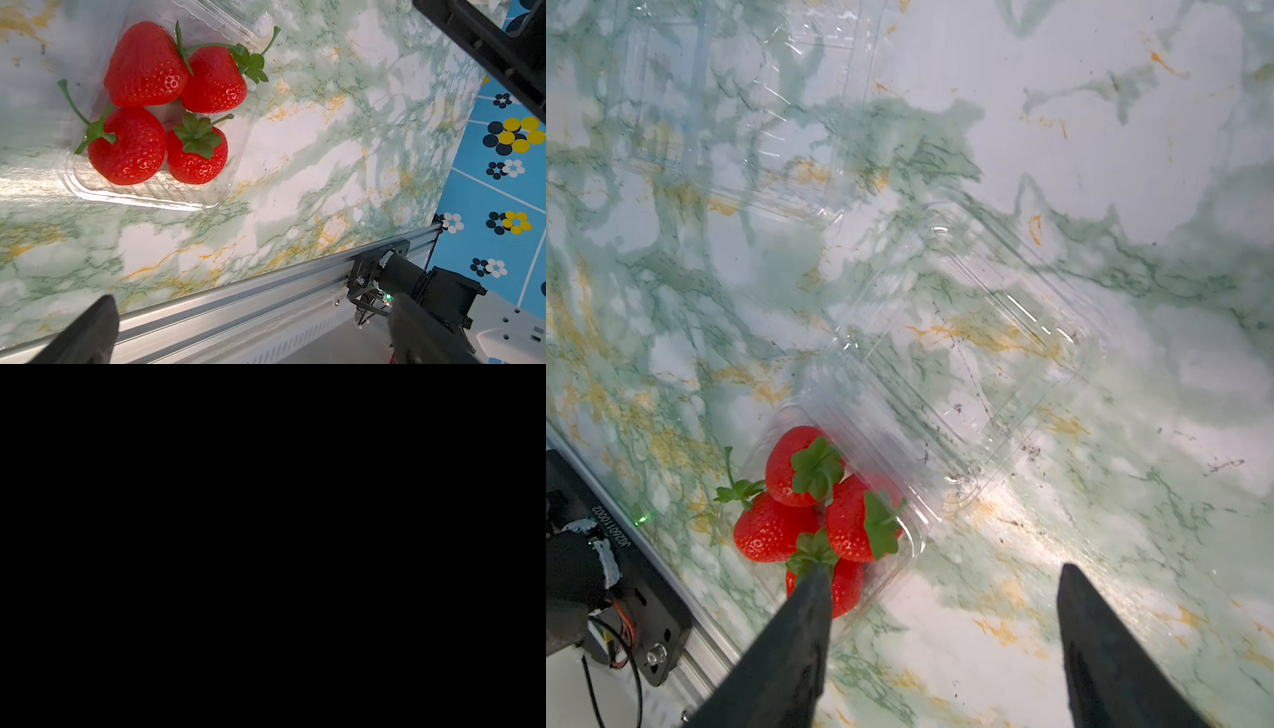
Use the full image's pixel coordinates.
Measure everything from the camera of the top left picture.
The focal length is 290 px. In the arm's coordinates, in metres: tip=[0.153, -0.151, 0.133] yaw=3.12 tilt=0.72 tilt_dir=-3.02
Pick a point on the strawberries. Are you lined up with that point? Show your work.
Strawberries: at (145, 67)
Spot straight below the gripper: (131, 188)
Offset right in the picture ≈ 0.016 m
Offset up in the picture ≈ 0.062 m
Picture right, in the arm's axes = (cos(yaw), sin(yaw)) = (cos(3.12), sin(3.12)) = (-1.000, 0.022)
Picture up, in the arm's axes = (-sin(yaw), cos(yaw)) = (-0.022, -1.000)
Move = offset right × picture right + offset up × picture up = 0.016 × (-1.000, 0.022) + 0.062 × (-0.022, -1.000) = (-0.017, -0.062) m
New position = tip + move = (0.153, -0.151) + (-0.017, -0.062) = (0.136, -0.213) m
Distance to move = √((-0.017)² + (-0.062)²) = 0.064 m
Lined up (within 0.02 m)? 0.064 ≥ 0.02, so no
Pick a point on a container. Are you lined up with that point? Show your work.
Container: at (151, 197)
Spot straight below the gripper: (131, 188)
Offset right in the picture ≈ 0.018 m
Offset up in the picture ≈ -0.022 m
Picture right, in the arm's axes = (cos(yaw), sin(yaw)) = (cos(3.12), sin(3.12)) = (-1.000, 0.022)
Picture up, in the arm's axes = (-sin(yaw), cos(yaw)) = (-0.022, -1.000)
Move = offset right × picture right + offset up × picture up = 0.018 × (-1.000, 0.022) + (-0.022) × (-0.022, -1.000) = (-0.018, 0.022) m
New position = tip + move = (0.153, -0.151) + (-0.018, 0.022) = (0.135, -0.129) m
Distance to move = √((-0.018)² + 0.022²) = 0.028 m
Lined up (within 0.02 m)? 0.028 ≥ 0.02, so no
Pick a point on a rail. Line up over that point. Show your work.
Rail: at (223, 306)
Spot straight below the gripper: (131, 188)
Offset right in the picture ≈ 0.073 m
Offset up in the picture ≈ -0.155 m
Picture right, in the arm's axes = (cos(yaw), sin(yaw)) = (cos(3.12), sin(3.12)) = (-1.000, 0.022)
Picture up, in the arm's axes = (-sin(yaw), cos(yaw)) = (-0.022, -1.000)
Move = offset right × picture right + offset up × picture up = 0.073 × (-1.000, 0.022) + (-0.155) × (-0.022, -1.000) = (-0.070, 0.157) m
New position = tip + move = (0.153, -0.151) + (-0.070, 0.157) = (0.083, 0.006) m
Distance to move = √((-0.070)² + 0.157²) = 0.172 m
Already lined up (within 0.02 m)? 0.172 ≥ 0.02, so no
